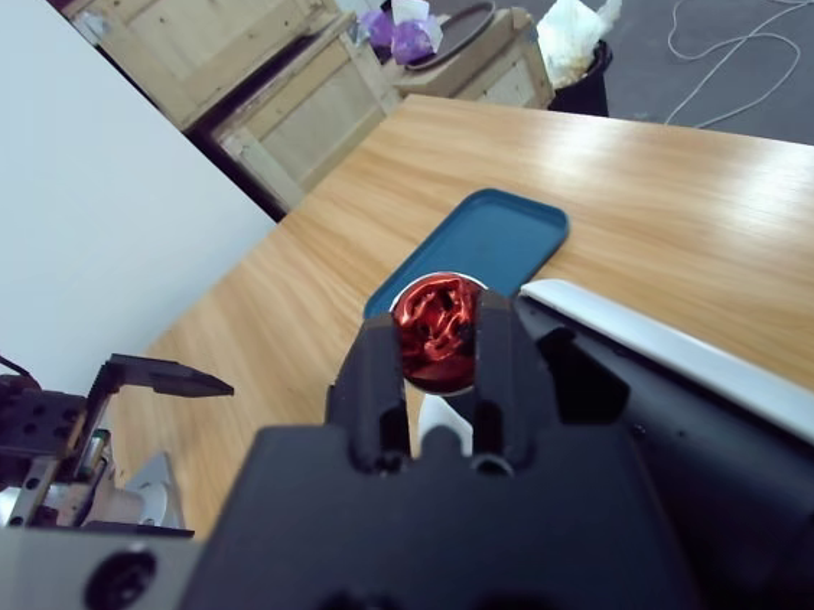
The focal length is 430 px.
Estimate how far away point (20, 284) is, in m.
0.681
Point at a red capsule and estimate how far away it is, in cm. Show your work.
Pixel: (435, 330)
Opposite edges: (426, 391), (442, 272)
Span in pixels = sqrt((442 - 426)^2 + (391 - 272)^2) = 120 px
Real span ≈ 3.3 cm
Depth = focal length * real span / span in pixels = 430 * 3.3 / 120 = 11.8 cm
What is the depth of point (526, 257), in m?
0.476
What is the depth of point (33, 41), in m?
0.584
